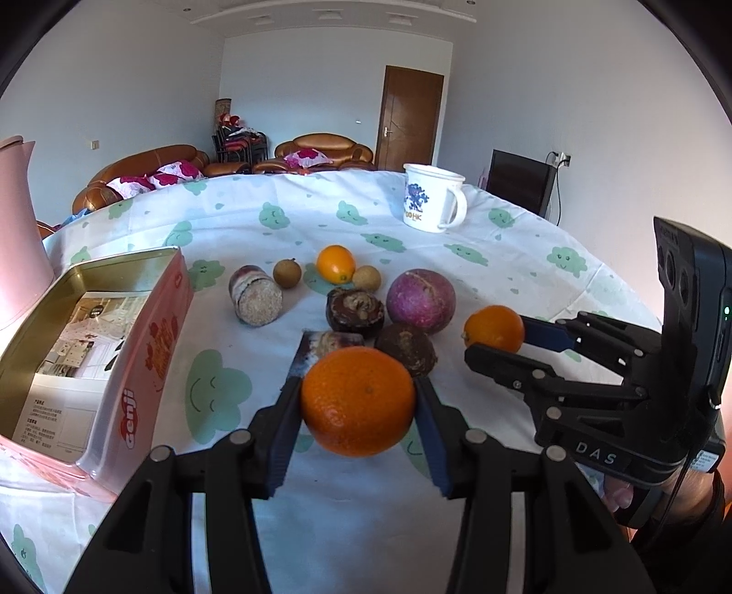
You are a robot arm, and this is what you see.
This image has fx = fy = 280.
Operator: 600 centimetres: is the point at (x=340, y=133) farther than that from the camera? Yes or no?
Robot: no
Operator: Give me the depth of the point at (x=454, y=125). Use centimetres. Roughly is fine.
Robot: The camera is 299 centimetres from the point at (x=454, y=125).
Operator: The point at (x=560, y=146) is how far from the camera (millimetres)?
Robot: 1128 millimetres.
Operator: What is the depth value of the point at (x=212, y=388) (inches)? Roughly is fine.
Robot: The point at (x=212, y=388) sits about 6 inches away.
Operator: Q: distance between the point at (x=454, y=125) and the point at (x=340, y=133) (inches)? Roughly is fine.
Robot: My estimate is 65 inches.
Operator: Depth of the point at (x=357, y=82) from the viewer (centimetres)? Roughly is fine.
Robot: Looks like 305 centimetres.
